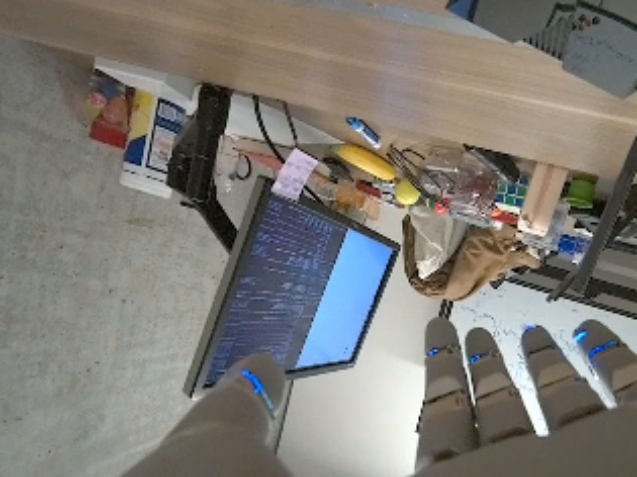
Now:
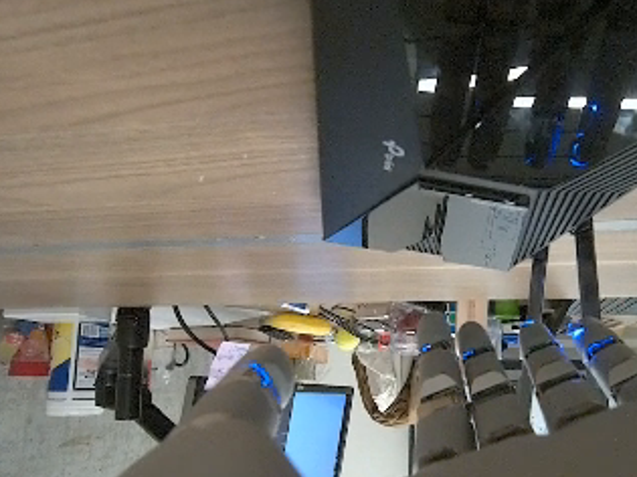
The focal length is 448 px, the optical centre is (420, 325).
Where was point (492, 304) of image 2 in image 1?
[568, 184]
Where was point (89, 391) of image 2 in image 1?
[161, 172]
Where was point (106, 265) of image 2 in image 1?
[208, 14]
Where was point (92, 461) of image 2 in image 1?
[151, 245]
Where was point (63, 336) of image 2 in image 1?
[142, 110]
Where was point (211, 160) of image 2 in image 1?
out of view
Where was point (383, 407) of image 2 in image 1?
[423, 274]
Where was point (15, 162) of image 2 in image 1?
out of view
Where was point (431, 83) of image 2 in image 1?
out of view
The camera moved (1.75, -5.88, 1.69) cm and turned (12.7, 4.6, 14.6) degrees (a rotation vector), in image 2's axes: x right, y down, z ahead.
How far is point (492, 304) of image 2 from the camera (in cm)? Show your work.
Same point in image 1: (568, 184)
Lens distortion: small, but non-square pixels can throw off triangulation
Depth ≈ 74.5 cm
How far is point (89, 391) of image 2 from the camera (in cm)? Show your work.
Same point in image 1: (161, 172)
Lens distortion: small, but non-square pixels can throw off triangulation
Depth ≈ 96.2 cm
